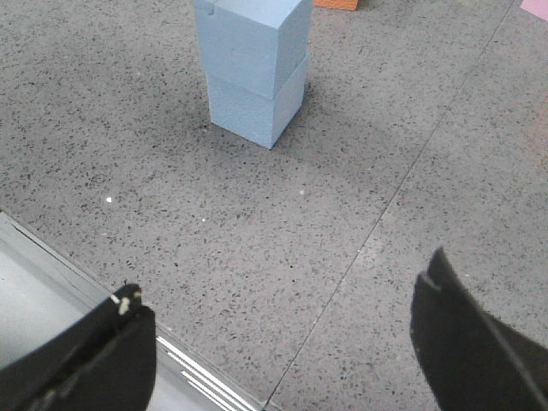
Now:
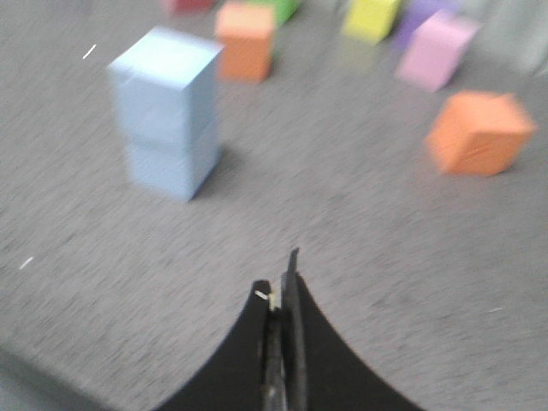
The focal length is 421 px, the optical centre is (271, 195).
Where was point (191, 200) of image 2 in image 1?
[272, 149]
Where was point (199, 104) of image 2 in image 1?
[295, 41]
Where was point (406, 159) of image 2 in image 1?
[524, 117]
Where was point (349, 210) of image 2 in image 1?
[450, 174]
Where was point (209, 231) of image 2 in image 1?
[291, 185]
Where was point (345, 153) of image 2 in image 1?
[451, 104]
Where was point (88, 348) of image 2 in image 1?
[166, 299]
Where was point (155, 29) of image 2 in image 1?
out of view
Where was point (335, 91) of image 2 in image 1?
[444, 24]
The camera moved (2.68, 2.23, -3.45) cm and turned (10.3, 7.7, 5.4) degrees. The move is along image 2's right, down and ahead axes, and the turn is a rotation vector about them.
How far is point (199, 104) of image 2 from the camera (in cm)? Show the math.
Same point in image 1: (295, 41)
Lens distortion: small
With the camera's turn undone = (295, 41) rotated by (-10.3, -7.7, -5.4) degrees = (228, 123)
Shift in x = 228 - 199 = 29 px
Pixels from centre = 228 - 271 = -43 px
Depth = (focal length * move right - pixels from centre * move ahead) / shift = (421 * 2.68 - (-43) * (-3.45)) / 29 = (1128.28 - 148.35) / 29 = 979.93 / 29 = 33.8 cm
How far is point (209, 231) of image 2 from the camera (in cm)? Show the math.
Same point in image 1: (291, 185)
Lens distortion: small
With the camera's turn undone = (291, 185) rotated by (-10.3, -7.7, -5.4) degrees = (237, 262)
Shift in y = 262 - 231 = 31 px
Pixels from centre = 262 - 195 = 67 px
Depth = (focal length * move down - pixels from centre * move ahead) / shift = (421 * 2.23 - 67 * (-3.45)) / 31 = (938.83 - (-231.15)) / 31 = 1169.98 / 31 = 37.7 cm
